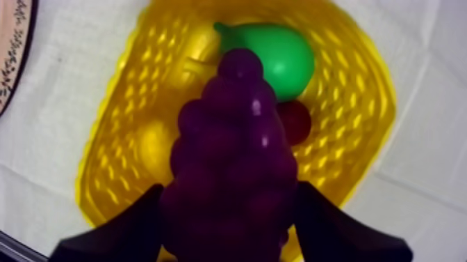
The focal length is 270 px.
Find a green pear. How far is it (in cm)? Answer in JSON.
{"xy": [281, 51], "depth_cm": 18.1}
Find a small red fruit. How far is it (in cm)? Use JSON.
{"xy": [298, 120], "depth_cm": 21.7}
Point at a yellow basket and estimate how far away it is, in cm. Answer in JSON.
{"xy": [375, 90], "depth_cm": 17.7}
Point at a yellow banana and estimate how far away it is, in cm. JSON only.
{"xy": [194, 58], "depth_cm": 22.2}
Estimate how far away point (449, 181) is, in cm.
31.9
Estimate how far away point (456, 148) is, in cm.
30.1
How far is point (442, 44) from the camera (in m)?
0.251
